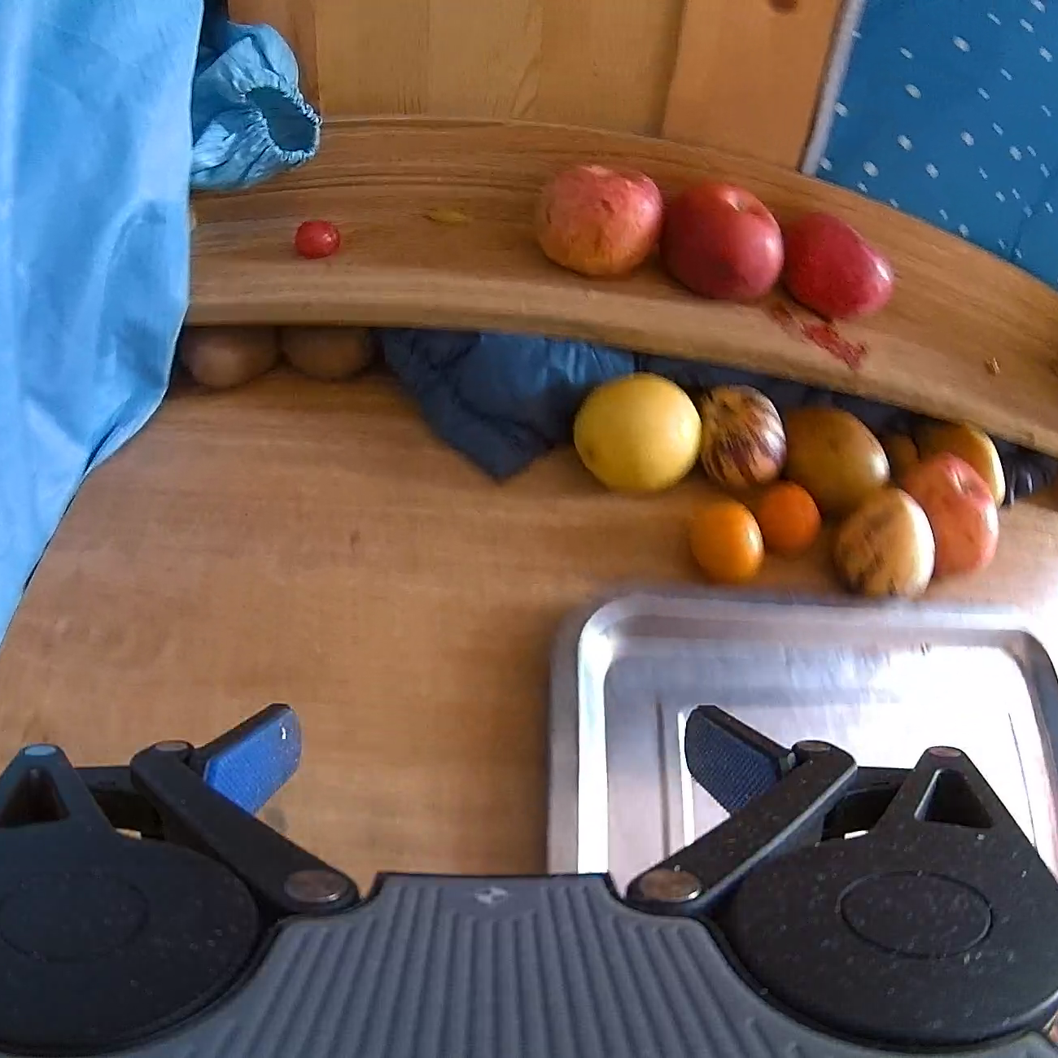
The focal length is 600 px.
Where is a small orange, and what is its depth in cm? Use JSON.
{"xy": [724, 531], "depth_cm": 26.5}
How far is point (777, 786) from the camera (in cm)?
8.2
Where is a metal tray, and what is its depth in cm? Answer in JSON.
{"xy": [892, 681], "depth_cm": 24.4}
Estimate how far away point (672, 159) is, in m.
0.286
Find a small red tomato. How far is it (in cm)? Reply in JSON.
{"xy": [317, 237], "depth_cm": 29.5}
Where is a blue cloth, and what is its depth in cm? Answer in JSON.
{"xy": [919, 133], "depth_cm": 22.8}
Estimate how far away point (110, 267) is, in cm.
22.3
